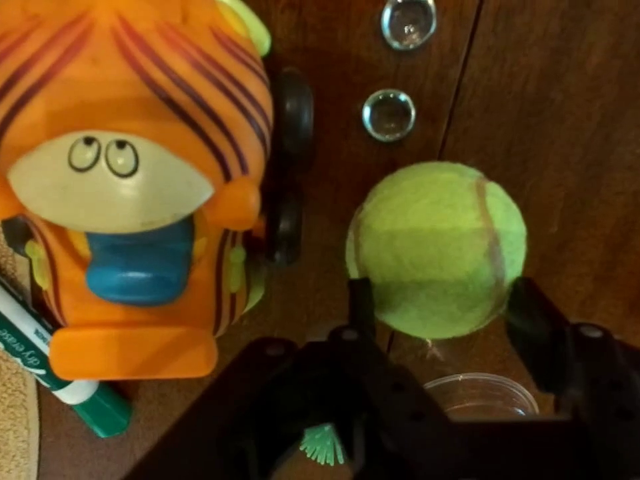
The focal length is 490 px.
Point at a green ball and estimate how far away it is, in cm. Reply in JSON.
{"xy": [435, 240], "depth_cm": 14.5}
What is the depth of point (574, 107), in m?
0.19
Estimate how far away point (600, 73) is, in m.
0.18
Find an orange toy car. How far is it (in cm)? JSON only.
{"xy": [124, 93], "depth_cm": 11.4}
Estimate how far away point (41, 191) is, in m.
0.12
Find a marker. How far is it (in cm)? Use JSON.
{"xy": [5, 327], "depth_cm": 18.1}
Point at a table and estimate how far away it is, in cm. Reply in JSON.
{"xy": [591, 233], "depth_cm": 21.9}
